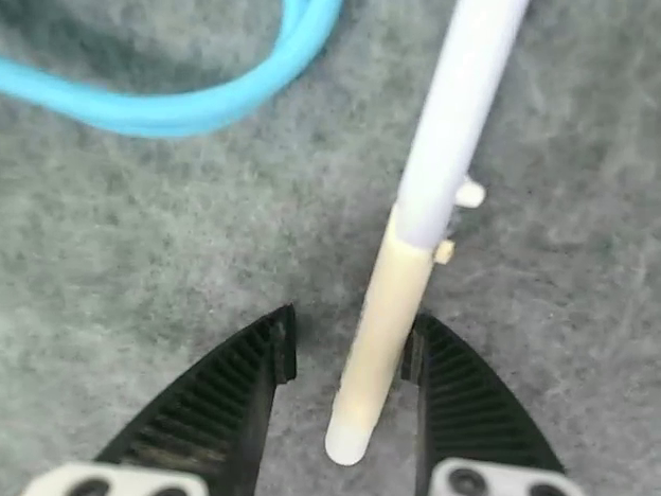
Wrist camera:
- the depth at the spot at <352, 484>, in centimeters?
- 14.2 cm
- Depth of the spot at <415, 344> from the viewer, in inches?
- 4.5 in
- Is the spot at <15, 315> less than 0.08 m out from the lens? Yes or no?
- no
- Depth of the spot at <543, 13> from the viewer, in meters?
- 0.095 m
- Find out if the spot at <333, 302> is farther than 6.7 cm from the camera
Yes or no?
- yes
